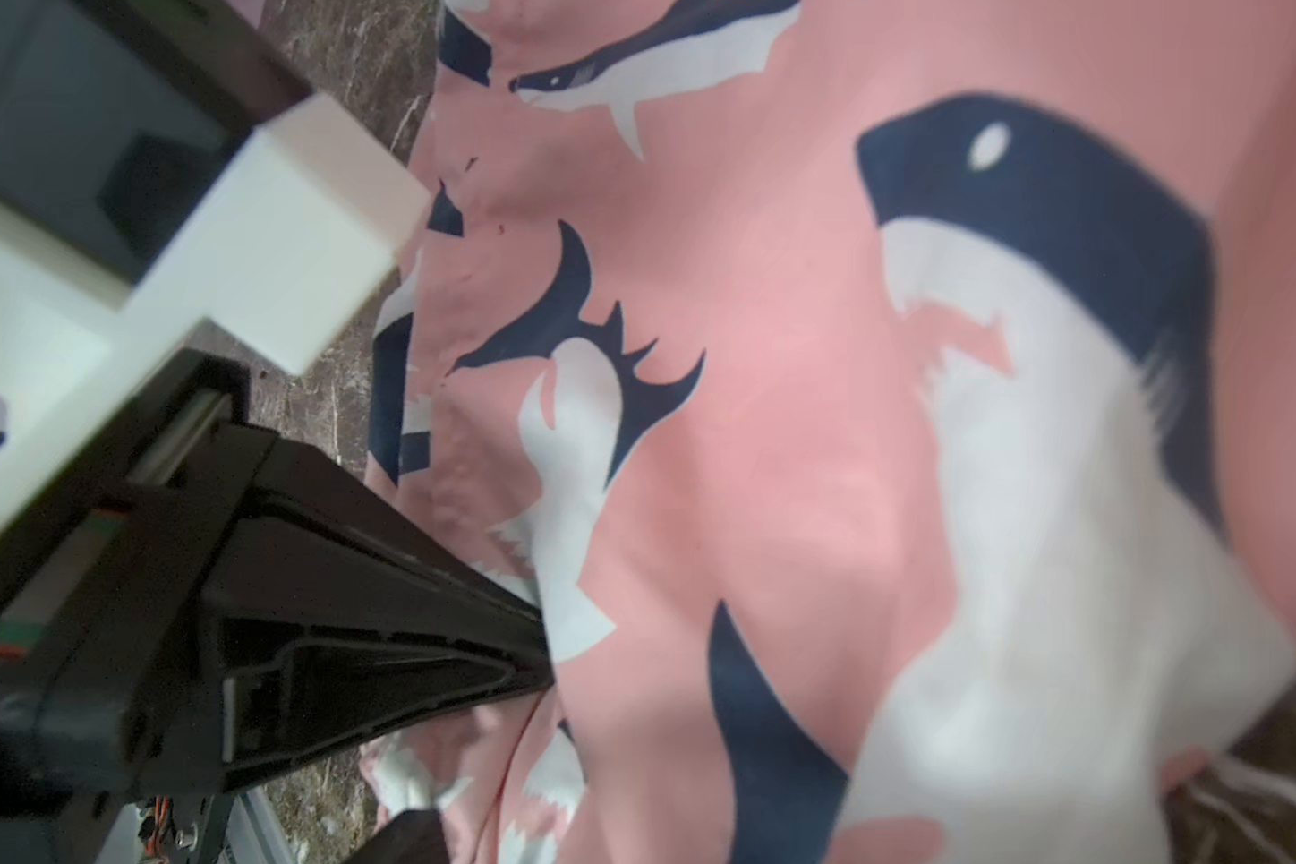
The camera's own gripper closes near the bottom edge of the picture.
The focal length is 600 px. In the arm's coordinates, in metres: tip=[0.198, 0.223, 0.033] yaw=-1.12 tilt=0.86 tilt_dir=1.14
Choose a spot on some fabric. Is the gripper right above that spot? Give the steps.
Fabric: at (764, 442)
Where the gripper would land: (754, 833)
Gap right in the image ≈ 0.004 m
Gap up in the image ≈ 0.061 m
Image right, in the arm's axes = (cos(yaw), sin(yaw)) = (cos(-1.12), sin(-1.12)) = (0.436, -0.900)
Image up, in the arm's axes = (-sin(yaw), cos(yaw)) = (0.900, 0.436)
Move = gap right * image right + gap up * image up = 0.004 * (0.436, -0.900) + 0.061 * (0.900, 0.436) = (0.057, 0.023) m
Goal = tip + move = (0.198, 0.223) + (0.057, 0.023) = (0.255, 0.246) m
Length of the move = sqrt(0.057^2 + 0.023^2) = 0.061 m
Lined up (within 0.02 m)? 0.061 >= 0.02, so no
